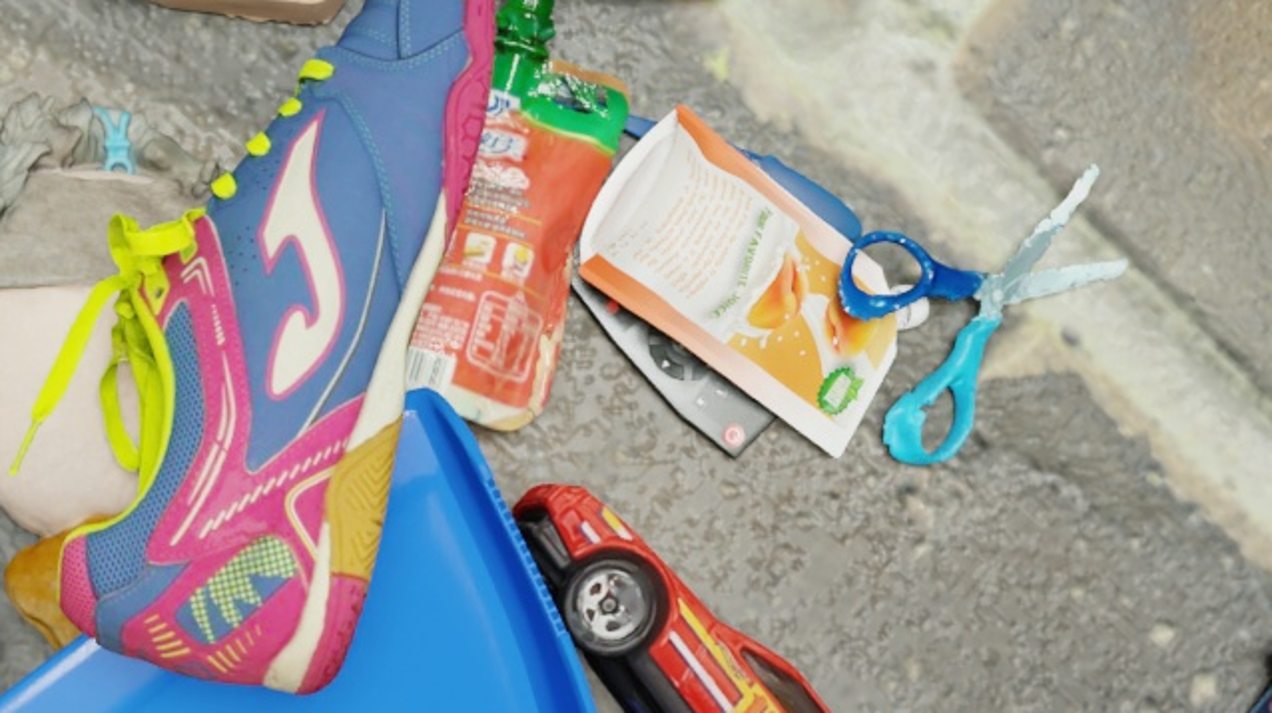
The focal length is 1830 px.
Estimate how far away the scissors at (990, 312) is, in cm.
64.0
